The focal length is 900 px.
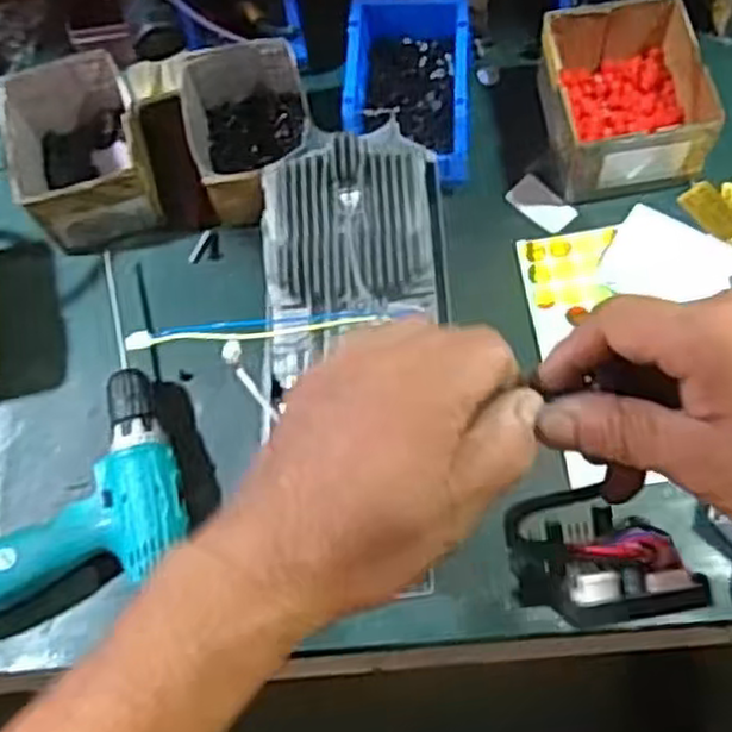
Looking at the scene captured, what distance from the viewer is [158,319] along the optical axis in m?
0.852

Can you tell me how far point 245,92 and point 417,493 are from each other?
68.5 centimetres

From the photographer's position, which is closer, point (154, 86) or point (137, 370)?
point (137, 370)

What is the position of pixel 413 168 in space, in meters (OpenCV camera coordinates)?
(0.036, -0.147, 0.660)

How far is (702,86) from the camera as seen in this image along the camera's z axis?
0.778 m

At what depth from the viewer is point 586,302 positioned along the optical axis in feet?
2.652

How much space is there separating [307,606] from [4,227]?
2.353ft

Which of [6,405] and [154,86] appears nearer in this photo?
[6,405]

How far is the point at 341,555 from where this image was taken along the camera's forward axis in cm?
32.4

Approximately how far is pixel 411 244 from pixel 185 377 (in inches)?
11.21

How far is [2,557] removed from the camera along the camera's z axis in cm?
73.8

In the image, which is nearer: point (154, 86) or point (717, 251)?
point (717, 251)

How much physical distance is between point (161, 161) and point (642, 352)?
0.720 m

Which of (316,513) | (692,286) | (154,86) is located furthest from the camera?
(154,86)

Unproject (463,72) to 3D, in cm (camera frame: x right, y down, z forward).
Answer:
(9.0, -27.1, 80.9)

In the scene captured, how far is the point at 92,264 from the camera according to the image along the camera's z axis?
87.9 cm

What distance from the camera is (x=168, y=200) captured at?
943mm

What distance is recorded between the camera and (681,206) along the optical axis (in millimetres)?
836

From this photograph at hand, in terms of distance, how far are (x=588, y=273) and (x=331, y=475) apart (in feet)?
1.796

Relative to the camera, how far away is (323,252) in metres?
0.653

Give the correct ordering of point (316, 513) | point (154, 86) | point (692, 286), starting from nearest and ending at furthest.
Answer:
point (316, 513)
point (692, 286)
point (154, 86)

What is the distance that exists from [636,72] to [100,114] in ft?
1.756

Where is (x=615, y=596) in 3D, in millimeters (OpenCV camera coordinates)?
(94, 86, 337)
